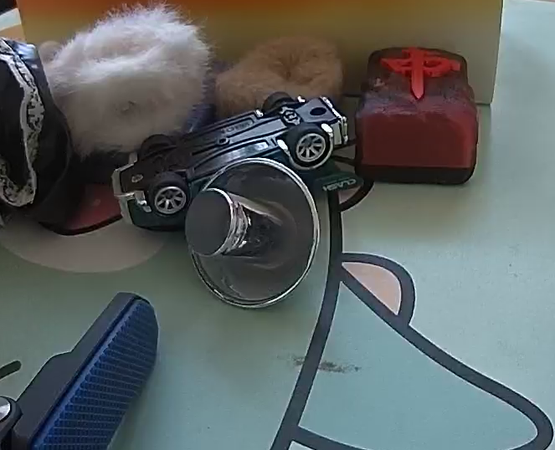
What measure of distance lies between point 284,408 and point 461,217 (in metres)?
0.079

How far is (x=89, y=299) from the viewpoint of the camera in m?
0.141

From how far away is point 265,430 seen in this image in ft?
0.346

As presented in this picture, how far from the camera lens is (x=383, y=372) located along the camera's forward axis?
0.113 m

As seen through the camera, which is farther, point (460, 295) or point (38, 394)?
point (460, 295)

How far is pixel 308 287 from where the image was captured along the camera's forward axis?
0.446 ft

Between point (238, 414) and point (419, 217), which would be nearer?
point (238, 414)

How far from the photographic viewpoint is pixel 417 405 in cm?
10.5

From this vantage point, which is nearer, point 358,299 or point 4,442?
point 4,442

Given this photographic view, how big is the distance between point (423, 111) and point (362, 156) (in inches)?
0.95

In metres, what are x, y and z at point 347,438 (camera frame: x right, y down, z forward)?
(0.013, 0.045, 0.101)

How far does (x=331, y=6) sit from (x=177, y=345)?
0.132 meters

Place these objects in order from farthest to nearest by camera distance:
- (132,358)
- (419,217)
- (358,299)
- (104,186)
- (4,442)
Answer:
1. (104,186)
2. (419,217)
3. (358,299)
4. (132,358)
5. (4,442)

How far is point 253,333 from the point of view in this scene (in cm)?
12.6

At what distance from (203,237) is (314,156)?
0.138ft

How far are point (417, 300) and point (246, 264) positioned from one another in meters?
0.044

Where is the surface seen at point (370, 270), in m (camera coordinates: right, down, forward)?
(0.025, 0.012, 0.137)

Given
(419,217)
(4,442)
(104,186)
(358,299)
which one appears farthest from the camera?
(104,186)

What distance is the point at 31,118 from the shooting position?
142 millimetres

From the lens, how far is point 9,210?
161 millimetres

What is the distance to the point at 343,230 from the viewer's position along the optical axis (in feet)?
0.494

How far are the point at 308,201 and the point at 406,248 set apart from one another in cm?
3.5

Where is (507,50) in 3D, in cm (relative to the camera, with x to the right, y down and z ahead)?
(11.8, -9.0, 23.8)
